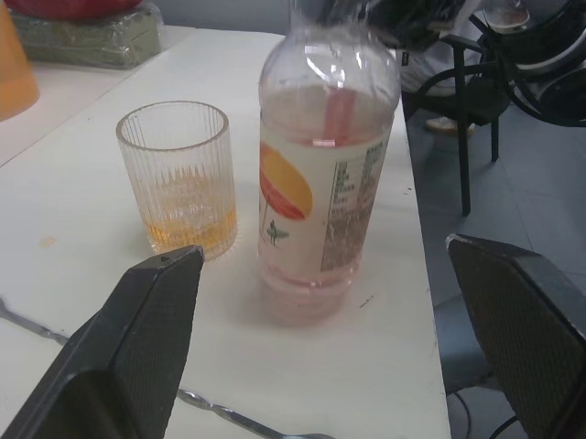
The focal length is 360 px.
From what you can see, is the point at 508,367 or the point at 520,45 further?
the point at 520,45

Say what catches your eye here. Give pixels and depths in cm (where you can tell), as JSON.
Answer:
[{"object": "ribbed glass", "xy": [180, 178]}, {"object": "dark chair", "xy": [476, 101]}, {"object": "juice bottle", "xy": [321, 183], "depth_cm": 16.4}]

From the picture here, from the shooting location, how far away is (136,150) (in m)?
0.201

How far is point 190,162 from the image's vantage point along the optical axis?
20.7cm

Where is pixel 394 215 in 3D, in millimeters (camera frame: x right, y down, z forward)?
(85, -4, 305)

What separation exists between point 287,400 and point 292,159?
124 millimetres

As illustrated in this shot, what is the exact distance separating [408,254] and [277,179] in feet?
0.481

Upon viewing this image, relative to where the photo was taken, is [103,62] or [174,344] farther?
[103,62]

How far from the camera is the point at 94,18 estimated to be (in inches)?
18.60

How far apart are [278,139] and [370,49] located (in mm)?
53

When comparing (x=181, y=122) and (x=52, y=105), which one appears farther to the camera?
(x=52, y=105)

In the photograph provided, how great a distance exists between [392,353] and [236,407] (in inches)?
3.63

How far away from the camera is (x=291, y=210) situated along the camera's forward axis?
6.93 inches

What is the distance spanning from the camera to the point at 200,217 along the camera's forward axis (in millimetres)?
230

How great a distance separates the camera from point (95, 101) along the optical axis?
45.6 centimetres

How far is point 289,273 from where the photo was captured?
20.6cm

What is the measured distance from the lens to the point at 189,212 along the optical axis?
22.5 cm

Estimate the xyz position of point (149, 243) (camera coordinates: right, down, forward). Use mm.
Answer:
(-107, 18, 271)
